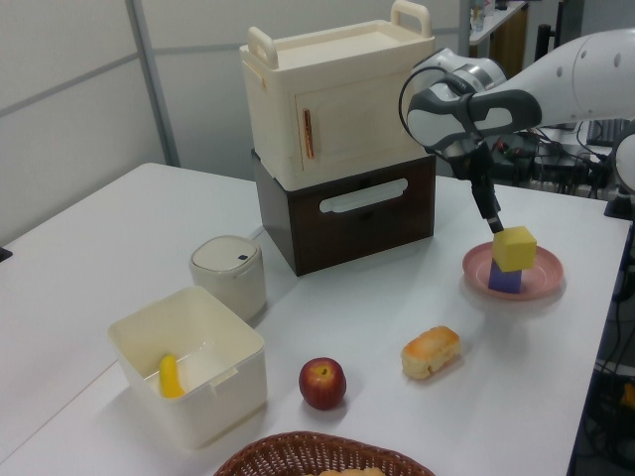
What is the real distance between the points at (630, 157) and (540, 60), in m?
0.221
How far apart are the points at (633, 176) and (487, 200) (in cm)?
43.7
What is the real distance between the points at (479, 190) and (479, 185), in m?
0.022
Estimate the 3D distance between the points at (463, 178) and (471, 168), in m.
0.026
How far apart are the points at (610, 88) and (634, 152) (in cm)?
10.8
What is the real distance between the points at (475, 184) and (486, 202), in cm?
4.4
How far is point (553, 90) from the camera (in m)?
0.781
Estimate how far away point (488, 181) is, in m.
1.129
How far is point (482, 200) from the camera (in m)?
1.094
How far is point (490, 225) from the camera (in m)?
1.134
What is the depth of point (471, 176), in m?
1.111
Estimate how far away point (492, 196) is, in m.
1.120
